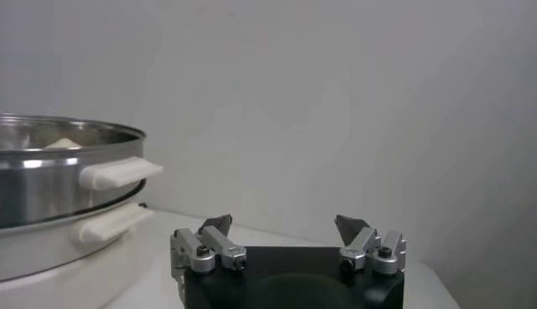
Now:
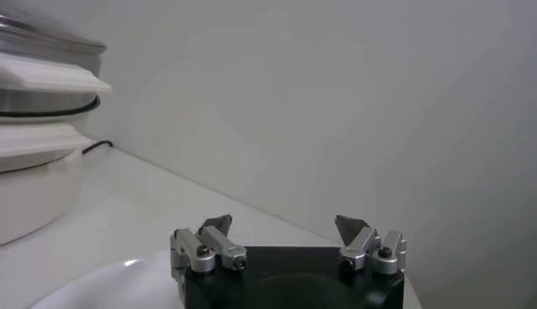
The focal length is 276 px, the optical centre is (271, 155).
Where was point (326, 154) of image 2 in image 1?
[336, 174]
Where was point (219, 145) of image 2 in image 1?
[241, 186]
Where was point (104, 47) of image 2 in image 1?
[144, 136]
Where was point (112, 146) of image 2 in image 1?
[146, 207]
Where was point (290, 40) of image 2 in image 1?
[284, 87]
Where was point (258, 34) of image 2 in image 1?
[255, 87]
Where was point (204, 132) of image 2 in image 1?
[226, 177]
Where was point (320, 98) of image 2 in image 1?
[319, 129]
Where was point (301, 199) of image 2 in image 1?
[323, 217]
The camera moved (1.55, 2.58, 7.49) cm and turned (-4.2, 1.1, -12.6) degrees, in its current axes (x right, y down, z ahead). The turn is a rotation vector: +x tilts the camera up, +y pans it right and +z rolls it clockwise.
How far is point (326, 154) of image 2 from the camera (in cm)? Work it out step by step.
In image 1: (336, 174)
Lens distortion: small
With the camera's turn undone = (336, 174) rotated by (4.2, -1.1, 12.6) degrees = (327, 167)
Parallax in y = 167 − 154 = 13 px
Pixels from centre = 167 − 155 = 12 px
Depth = (focal length × move down − pixels from centre × move ahead) / parallax = (276 × 2.58 − 12 × 7.49) / 13 = (712.08 − 89.88) / 13 = 622.2 / 13 = 47.9 cm
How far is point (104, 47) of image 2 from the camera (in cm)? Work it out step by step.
In image 1: (144, 136)
Lens distortion: small
With the camera's turn undone = (144, 136) rotated by (4.2, -1.1, 12.6) degrees = (146, 87)
Parallax in x = 146 − 104 = 42 px
Pixels from centre = 146 − 271 = -125 px
Depth = (focal length × move right − pixels from centre × move ahead) / parallax = (276 × 1.55 − (-125) × 7.49) / 42 = (427.8 − (-936.25)) / 42 = 1364.05 / 42 = 32.5 cm
